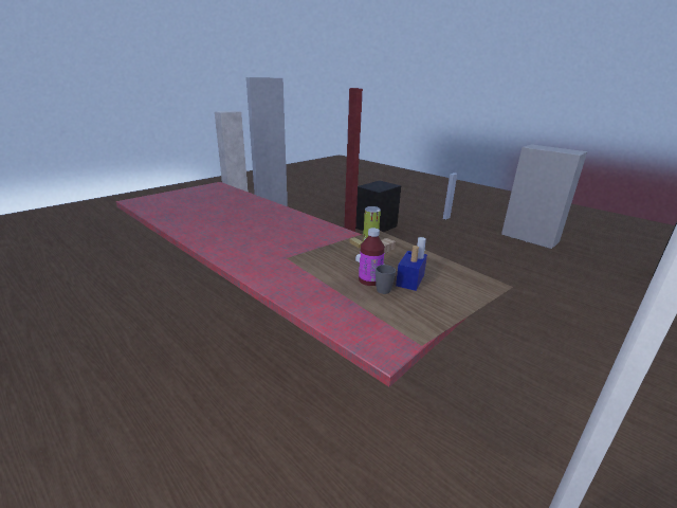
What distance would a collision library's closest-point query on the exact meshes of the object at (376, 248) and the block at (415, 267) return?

1.7 inches

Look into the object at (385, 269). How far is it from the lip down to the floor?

2.5 inches

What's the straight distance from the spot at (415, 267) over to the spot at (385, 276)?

3.7 inches

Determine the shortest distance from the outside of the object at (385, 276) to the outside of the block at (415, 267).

0.7 inches

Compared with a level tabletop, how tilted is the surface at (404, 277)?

90°

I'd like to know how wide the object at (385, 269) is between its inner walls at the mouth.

2.0 inches

